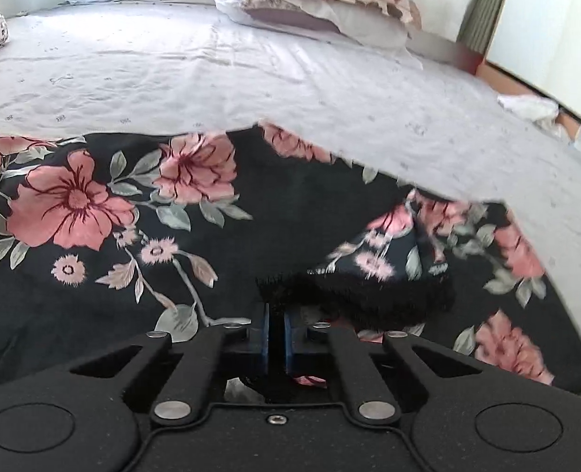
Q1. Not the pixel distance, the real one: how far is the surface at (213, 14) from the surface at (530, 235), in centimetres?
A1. about 132.1 centimetres

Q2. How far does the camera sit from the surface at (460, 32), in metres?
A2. about 1.538 metres

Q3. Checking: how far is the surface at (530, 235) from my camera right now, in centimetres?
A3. about 37.8 centimetres

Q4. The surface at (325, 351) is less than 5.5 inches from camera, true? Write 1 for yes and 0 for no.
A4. 1

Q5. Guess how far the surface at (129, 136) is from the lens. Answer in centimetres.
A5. about 28.8 centimetres

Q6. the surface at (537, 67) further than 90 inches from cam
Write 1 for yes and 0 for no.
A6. 0

